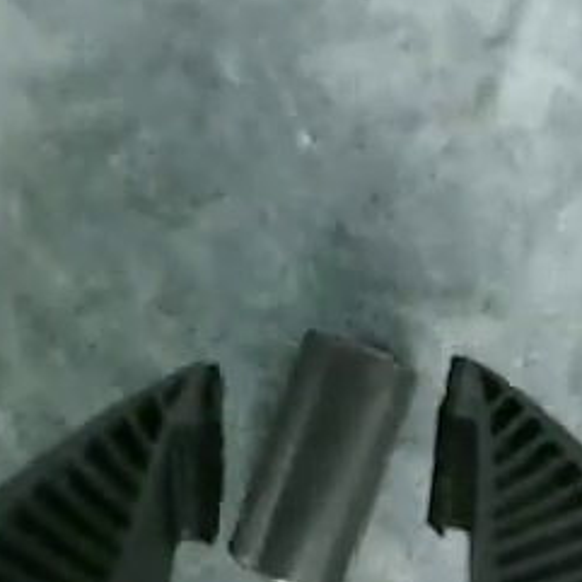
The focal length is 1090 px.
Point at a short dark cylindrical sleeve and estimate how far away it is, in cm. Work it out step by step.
Position in the image: (319, 464)
Opposite edges: (263, 443), (379, 484)
Size in the image = √((379 - 263)² + (484 - 443)²) = 123 px
Physical size ≈ 1.7 cm
Distance = focal length · physical size / size in the image = 1090 · 1.7 / 123 = 15.1 cm
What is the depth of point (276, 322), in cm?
16.8
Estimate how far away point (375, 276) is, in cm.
16.7
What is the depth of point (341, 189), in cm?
17.2
